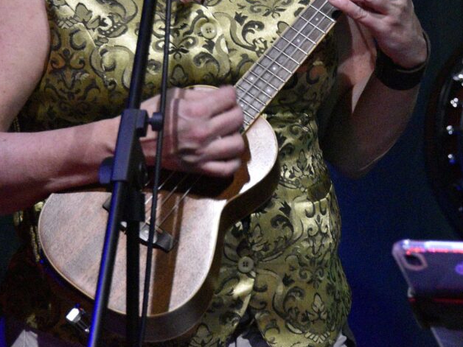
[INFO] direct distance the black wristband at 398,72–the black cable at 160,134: 0.4 meters.
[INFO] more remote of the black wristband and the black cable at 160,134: The black wristband.
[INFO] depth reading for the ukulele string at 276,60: 1.6 meters.
